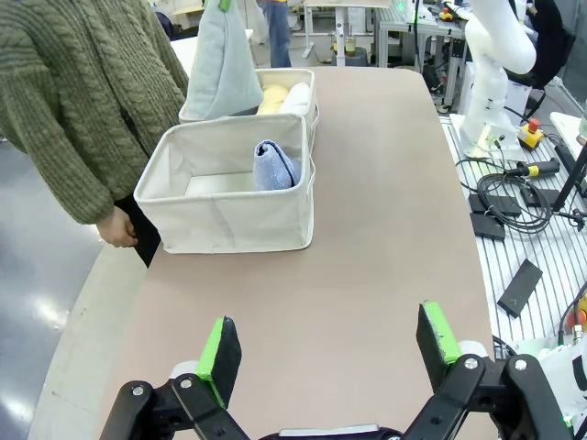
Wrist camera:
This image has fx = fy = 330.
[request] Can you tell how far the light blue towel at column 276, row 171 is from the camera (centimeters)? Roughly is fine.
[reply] 49
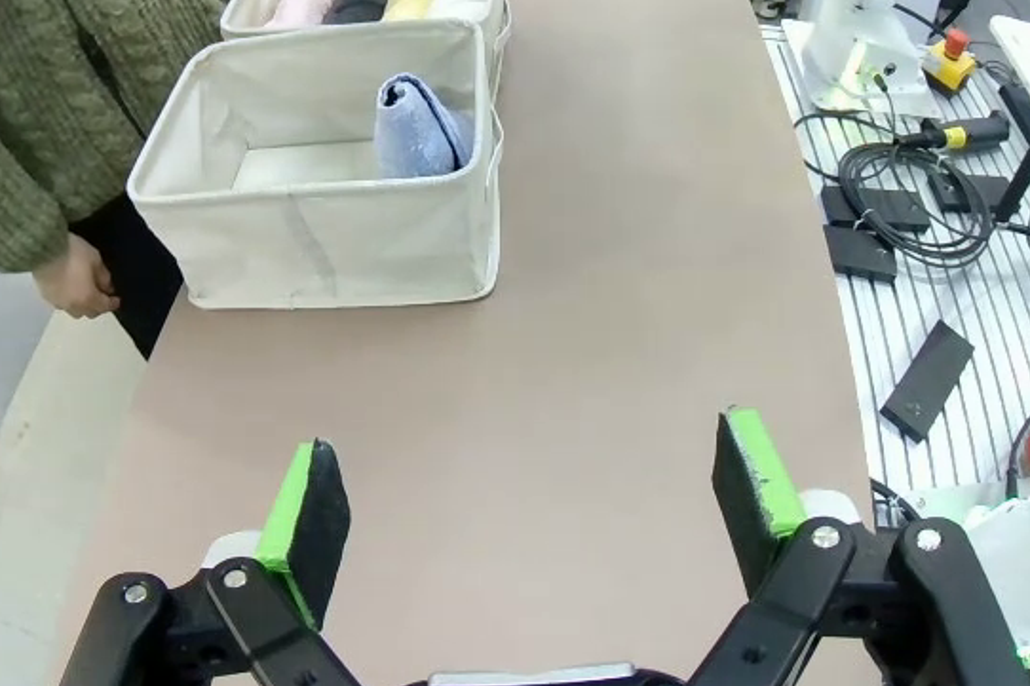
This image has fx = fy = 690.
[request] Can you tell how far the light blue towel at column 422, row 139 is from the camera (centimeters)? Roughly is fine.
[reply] 49
